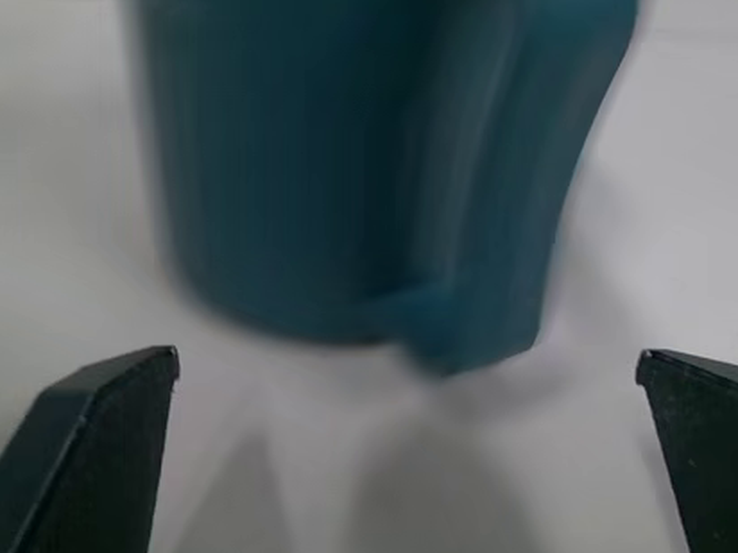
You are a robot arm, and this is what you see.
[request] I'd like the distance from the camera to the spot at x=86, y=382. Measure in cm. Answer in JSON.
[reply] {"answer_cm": 7.6}
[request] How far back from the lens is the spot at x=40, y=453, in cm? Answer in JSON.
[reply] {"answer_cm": 6.3}
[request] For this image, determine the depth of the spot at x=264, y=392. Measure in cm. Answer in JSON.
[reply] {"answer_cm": 13.3}
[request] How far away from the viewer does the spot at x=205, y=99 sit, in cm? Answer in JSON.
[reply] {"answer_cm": 11.5}
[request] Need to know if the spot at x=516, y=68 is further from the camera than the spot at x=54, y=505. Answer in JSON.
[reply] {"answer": true}
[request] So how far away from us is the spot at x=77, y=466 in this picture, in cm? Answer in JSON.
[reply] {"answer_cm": 6.4}
